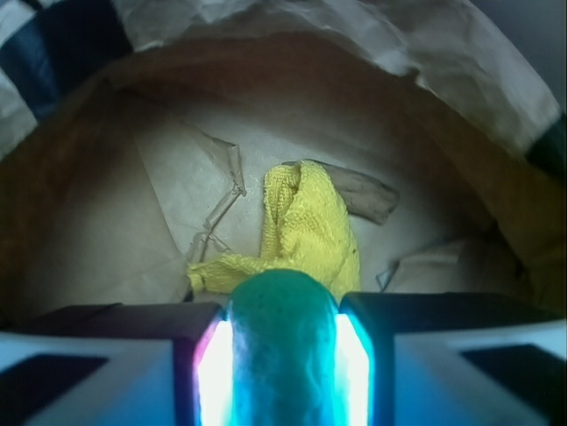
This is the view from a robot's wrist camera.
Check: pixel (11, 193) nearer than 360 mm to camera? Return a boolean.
true
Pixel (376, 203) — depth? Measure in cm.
roughly 16.4 cm
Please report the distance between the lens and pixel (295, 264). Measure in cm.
roughly 12.6 cm
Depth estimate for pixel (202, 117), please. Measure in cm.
roughly 17.1 cm
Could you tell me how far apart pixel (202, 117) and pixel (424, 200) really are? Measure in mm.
roughly 138 mm
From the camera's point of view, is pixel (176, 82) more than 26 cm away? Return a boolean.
false
